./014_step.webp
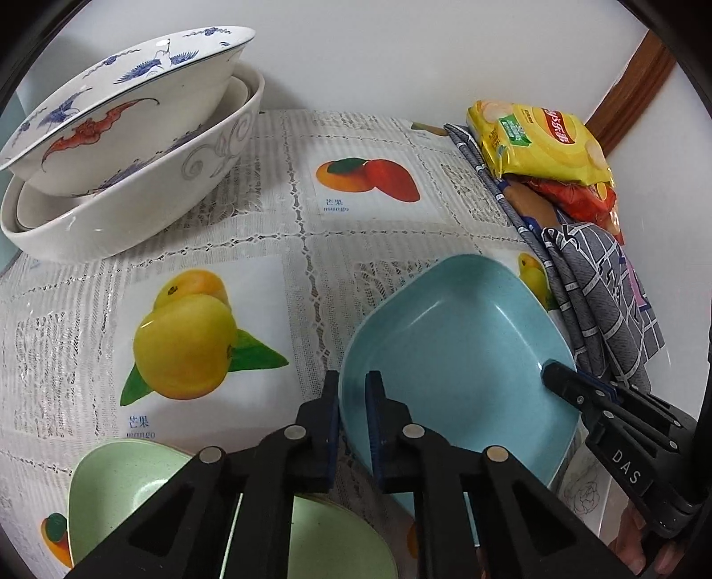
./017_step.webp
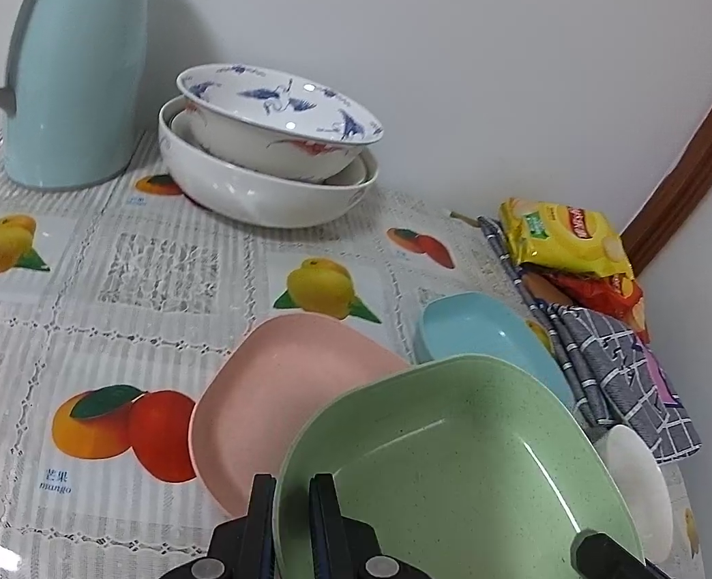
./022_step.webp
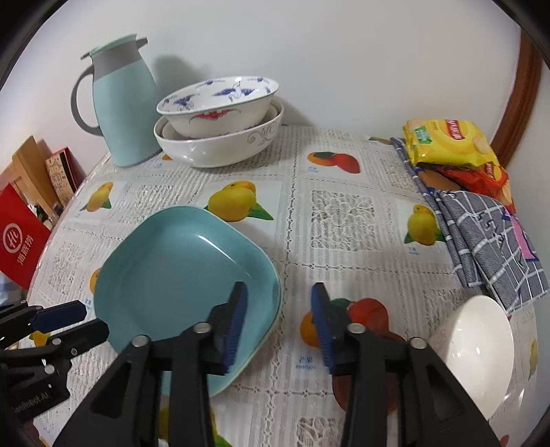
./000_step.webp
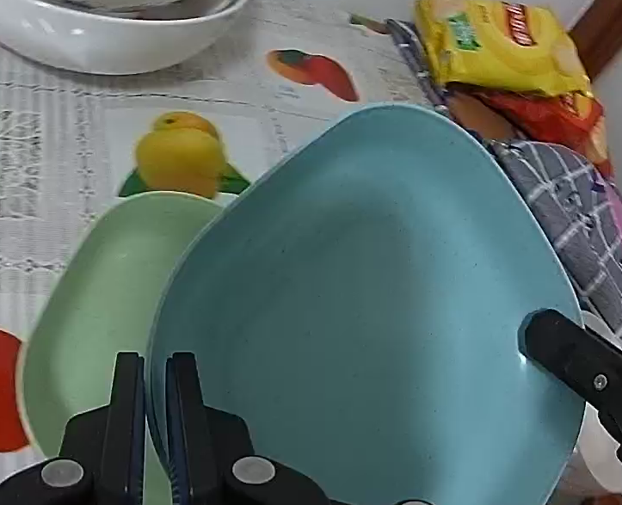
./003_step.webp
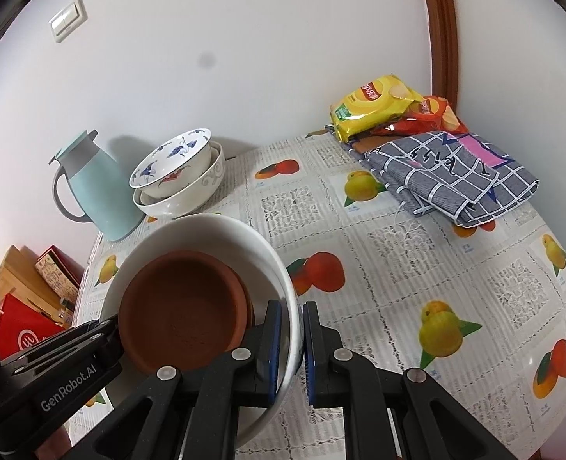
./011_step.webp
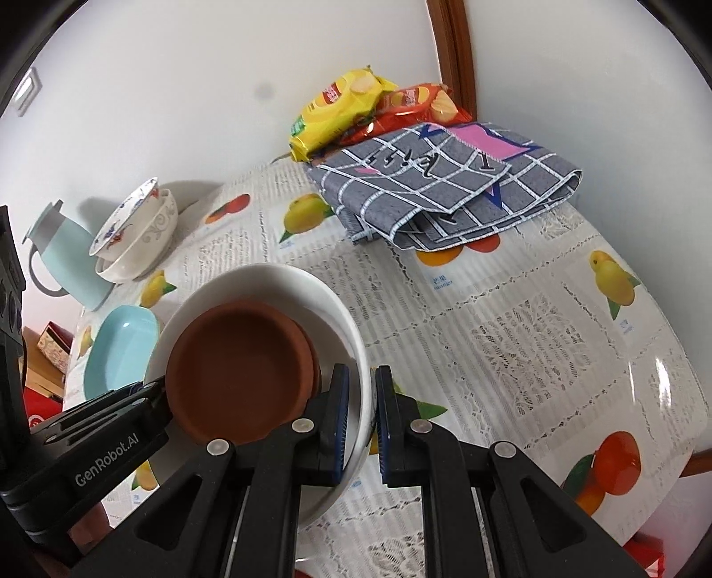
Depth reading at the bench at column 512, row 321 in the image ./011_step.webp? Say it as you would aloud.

Seven inches

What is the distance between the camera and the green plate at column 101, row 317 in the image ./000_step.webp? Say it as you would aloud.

Eight inches

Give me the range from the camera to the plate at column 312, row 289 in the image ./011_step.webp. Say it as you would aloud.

Five inches

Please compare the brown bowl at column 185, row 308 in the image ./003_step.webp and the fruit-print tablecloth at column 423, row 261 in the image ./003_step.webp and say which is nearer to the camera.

The brown bowl

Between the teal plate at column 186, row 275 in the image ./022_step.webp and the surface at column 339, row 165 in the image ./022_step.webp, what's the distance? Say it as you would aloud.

Ten inches

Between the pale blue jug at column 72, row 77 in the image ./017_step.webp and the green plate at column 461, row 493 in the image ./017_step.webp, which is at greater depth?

The pale blue jug

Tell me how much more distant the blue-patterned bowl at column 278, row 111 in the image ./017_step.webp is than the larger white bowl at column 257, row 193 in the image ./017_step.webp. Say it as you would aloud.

Five inches

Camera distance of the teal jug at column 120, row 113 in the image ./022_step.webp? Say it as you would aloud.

Nine inches

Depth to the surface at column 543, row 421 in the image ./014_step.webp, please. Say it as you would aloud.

Five inches

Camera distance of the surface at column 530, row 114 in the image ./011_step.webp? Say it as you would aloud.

Thirteen inches

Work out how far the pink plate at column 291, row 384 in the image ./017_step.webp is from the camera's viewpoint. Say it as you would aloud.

Nine inches

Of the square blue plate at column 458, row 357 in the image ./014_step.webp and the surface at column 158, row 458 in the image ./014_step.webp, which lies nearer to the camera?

The surface at column 158, row 458 in the image ./014_step.webp

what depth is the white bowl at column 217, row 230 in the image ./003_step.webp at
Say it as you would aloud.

Five inches

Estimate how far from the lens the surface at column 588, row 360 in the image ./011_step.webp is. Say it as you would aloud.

Six inches

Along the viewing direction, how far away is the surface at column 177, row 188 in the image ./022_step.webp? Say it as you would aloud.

Ten inches

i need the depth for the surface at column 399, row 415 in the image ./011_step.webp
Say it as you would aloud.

Three inches

